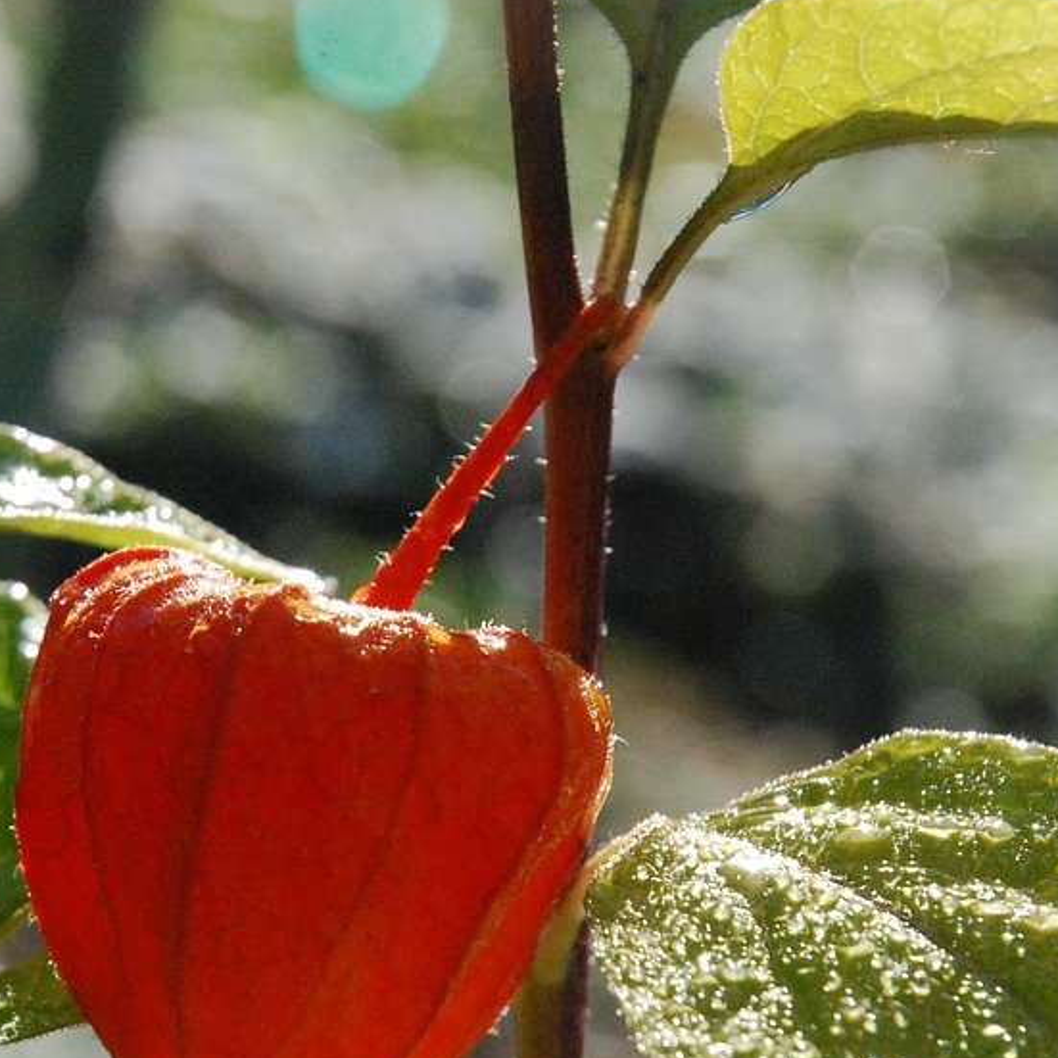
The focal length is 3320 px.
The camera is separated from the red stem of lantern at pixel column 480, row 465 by 27.0 centimetres.
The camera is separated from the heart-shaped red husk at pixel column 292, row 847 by 23.8 centimetres.
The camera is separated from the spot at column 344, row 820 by 23.8 centimetres.
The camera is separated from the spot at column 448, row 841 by 23.8 centimetres.
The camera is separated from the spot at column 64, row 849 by 25.0 centimetres.
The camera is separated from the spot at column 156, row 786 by 24.2 centimetres.
